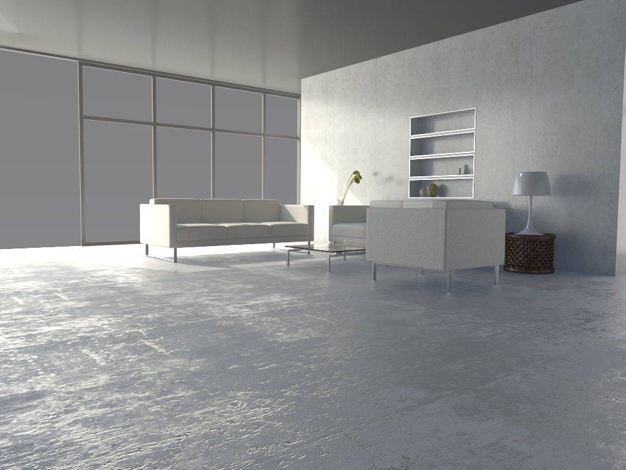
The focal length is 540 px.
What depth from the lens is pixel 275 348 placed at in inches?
93.1

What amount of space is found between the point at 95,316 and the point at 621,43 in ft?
15.6

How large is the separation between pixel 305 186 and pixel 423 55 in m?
2.72

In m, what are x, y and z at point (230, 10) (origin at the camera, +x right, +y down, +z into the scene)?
(-0.81, -2.20, 5.31)

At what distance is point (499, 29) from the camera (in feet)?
18.5

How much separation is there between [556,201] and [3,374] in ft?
15.9

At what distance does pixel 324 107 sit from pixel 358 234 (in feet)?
8.28

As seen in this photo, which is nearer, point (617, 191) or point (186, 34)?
point (617, 191)

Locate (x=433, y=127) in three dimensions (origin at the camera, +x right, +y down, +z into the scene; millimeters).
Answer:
(1469, -1312, 6628)

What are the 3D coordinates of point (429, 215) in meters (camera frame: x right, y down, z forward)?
(0.84, -0.14, 3.90)

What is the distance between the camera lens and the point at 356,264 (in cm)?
552

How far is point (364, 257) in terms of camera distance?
6.18 meters

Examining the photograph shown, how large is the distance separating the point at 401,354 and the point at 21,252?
569cm

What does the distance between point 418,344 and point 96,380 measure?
1350 millimetres

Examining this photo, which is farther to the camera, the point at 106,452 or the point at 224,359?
the point at 224,359

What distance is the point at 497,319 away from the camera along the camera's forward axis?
118 inches

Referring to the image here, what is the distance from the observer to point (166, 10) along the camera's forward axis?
5342 mm

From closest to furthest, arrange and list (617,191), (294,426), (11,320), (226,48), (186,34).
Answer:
(294,426), (11,320), (617,191), (186,34), (226,48)

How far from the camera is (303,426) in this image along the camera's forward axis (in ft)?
5.08

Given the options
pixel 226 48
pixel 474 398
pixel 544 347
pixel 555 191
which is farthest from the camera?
pixel 226 48

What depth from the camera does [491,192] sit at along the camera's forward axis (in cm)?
578

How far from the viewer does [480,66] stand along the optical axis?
5835mm

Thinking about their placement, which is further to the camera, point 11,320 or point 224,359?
point 11,320
